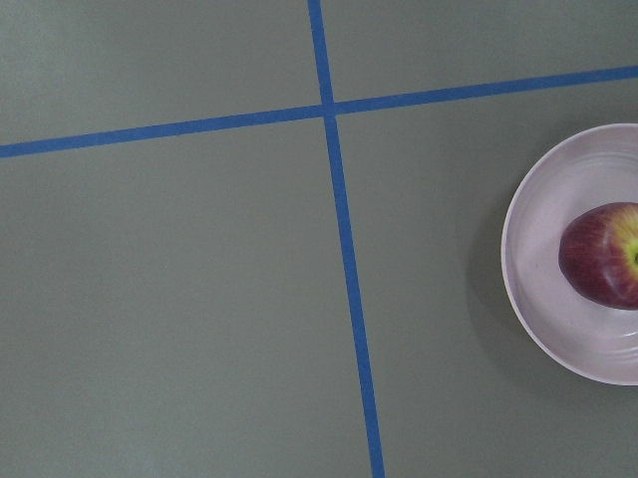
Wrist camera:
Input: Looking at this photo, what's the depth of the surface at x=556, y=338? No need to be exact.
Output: 361 millimeters
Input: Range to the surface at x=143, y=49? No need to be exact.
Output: 373 millimeters
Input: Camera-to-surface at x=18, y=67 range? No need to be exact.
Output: 371 millimeters
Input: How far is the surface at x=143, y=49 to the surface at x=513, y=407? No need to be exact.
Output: 416 millimeters
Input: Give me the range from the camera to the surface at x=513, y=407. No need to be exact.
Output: 373 millimeters
